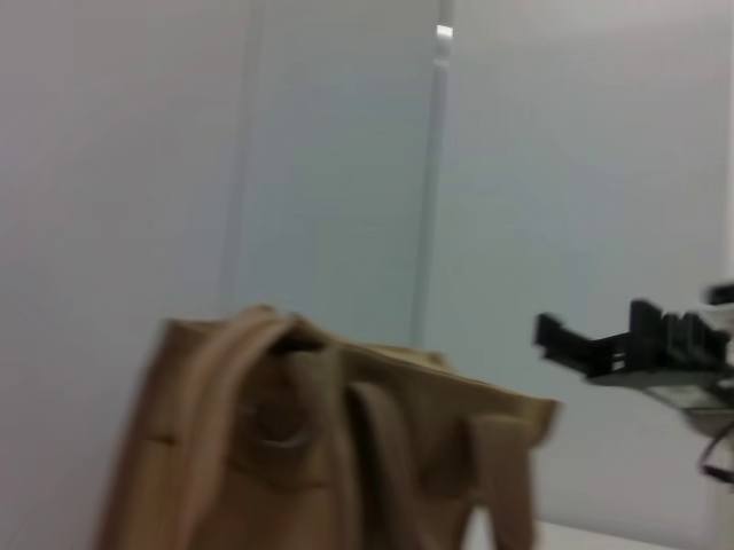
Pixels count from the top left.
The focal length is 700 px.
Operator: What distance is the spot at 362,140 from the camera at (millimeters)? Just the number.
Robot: 978
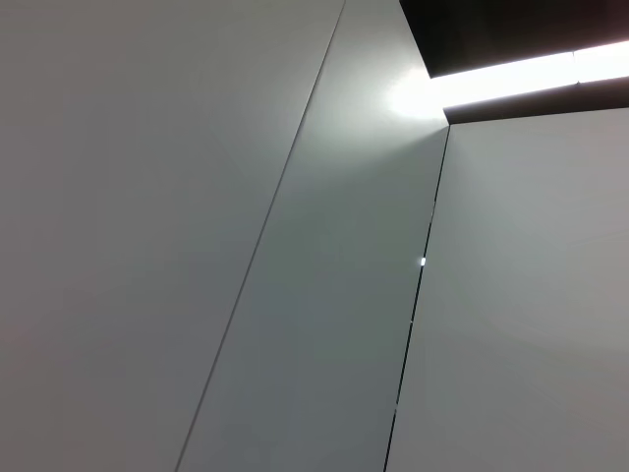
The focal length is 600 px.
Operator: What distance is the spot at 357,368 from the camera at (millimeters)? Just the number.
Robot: 781
